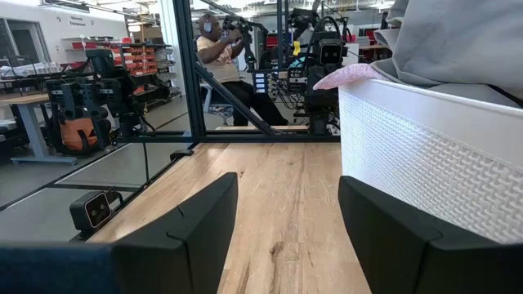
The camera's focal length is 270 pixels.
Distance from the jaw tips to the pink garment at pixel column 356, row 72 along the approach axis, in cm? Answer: Roughly 17.2 centimetres
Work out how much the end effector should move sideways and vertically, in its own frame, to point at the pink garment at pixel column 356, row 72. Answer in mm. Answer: 83 millimetres right, 34 millimetres up
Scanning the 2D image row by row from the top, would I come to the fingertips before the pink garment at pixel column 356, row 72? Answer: No
